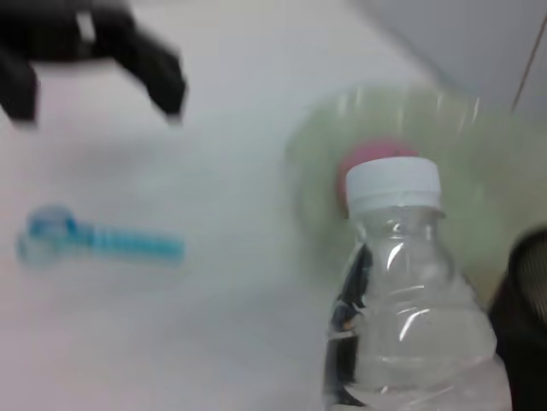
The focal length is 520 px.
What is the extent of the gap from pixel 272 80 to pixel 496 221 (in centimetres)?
29.1

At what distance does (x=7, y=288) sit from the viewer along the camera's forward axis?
1.226 feet

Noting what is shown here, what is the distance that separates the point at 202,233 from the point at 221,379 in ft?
0.420

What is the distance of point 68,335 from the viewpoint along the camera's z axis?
13.71 inches

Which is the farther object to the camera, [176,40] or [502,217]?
[176,40]

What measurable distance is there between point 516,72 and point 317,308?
0.998ft

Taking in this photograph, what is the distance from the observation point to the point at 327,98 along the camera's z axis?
56.6 cm

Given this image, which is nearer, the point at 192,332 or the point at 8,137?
the point at 192,332

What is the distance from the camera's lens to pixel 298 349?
34.4cm

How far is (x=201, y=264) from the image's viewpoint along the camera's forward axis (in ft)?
1.293

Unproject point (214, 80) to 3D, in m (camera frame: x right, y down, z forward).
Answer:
(-0.072, -0.141, 0.584)

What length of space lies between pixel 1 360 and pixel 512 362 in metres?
0.305

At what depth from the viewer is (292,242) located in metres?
0.413

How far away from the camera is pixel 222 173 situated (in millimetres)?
471

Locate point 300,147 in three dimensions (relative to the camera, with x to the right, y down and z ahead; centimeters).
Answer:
(1.7, -4.7, 41.3)

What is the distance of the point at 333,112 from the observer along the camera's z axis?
451 millimetres

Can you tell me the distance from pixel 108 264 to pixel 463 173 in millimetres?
308

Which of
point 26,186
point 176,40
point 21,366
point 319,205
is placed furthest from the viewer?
point 176,40

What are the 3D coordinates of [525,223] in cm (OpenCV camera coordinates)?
(18.8, 1.2, 40.0)

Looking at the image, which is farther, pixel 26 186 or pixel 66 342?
pixel 26 186

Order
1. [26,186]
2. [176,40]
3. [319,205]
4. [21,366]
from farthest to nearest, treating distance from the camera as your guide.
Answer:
[176,40]
[26,186]
[319,205]
[21,366]

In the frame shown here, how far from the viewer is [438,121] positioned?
466 mm

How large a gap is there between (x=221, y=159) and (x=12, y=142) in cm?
19.9
